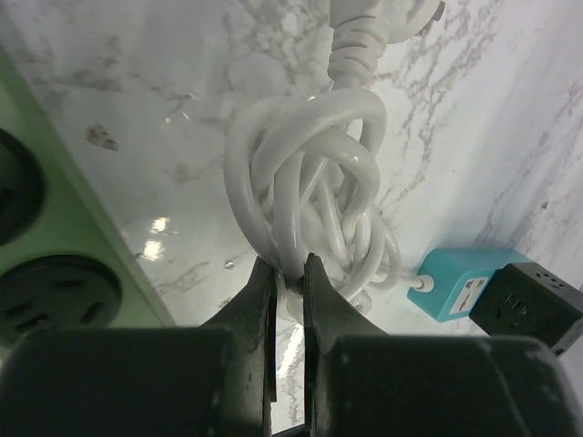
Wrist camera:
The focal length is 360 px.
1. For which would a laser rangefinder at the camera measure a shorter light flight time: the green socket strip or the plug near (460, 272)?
The green socket strip
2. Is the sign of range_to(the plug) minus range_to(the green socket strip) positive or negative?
Positive
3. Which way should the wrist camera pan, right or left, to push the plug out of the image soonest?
Left
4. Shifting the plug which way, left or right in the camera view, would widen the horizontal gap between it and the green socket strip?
Right
